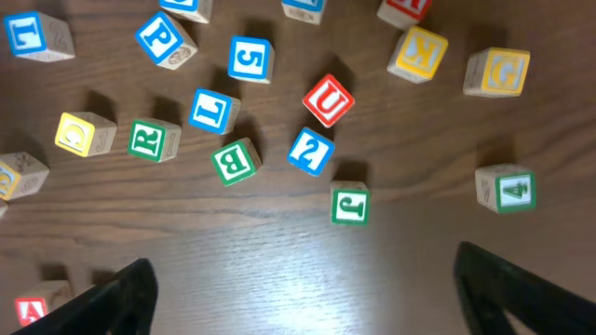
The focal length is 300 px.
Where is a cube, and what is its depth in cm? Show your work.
Pixel: (169, 46)
Endpoints: (149, 55), (182, 28)
Span in the image = √((182 − 149)² + (55 − 28)²) = 43 px
Physical span ≈ 3.4 cm
Distance from the camera = focal length × physical span / span in the image = 300 × 3.4 / 43 = 23.7 cm
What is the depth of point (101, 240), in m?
0.30
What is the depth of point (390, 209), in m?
0.28
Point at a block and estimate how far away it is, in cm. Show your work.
Pixel: (497, 65)
Endpoints: (494, 97), (499, 48)
Span in the image = √((499 − 494)² + (97 − 48)²) = 49 px
Physical span ≈ 3.6 cm
Distance from the camera = focal length × physical span / span in the image = 300 × 3.6 / 49 = 22.0 cm
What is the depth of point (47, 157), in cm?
28.9
